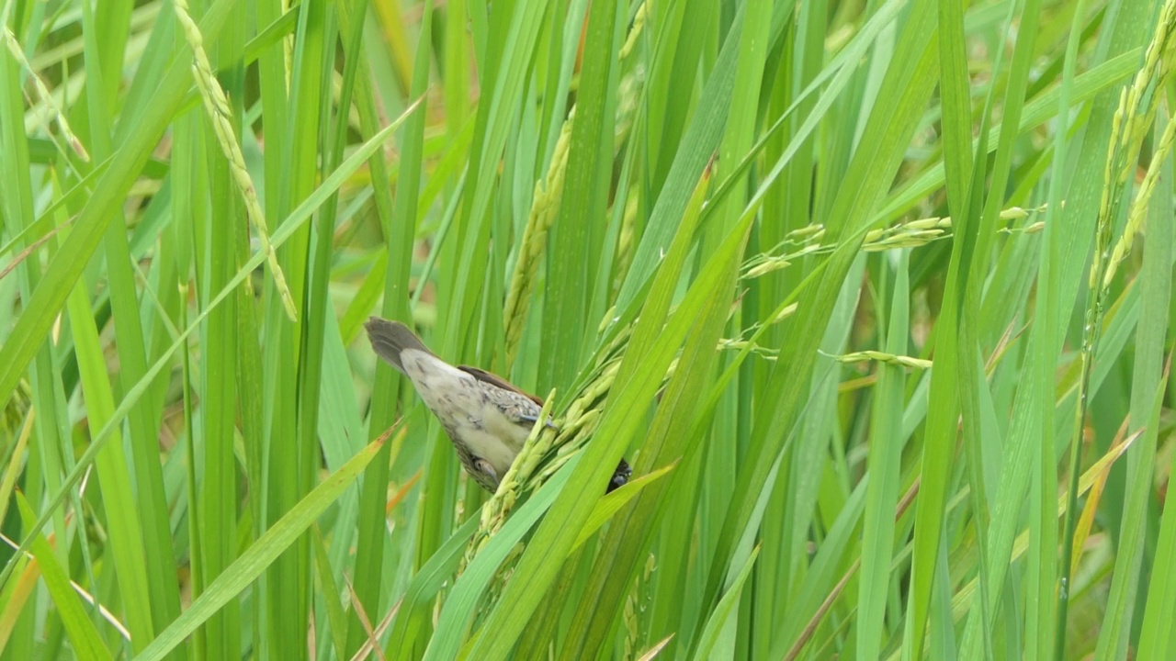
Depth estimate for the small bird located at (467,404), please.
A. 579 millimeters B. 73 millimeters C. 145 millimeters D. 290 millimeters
A. 579 millimeters
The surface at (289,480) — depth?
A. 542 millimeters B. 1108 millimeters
A. 542 millimeters
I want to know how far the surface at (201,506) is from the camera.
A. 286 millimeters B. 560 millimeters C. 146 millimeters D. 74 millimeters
B. 560 millimeters
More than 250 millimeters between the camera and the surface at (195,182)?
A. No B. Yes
B. Yes
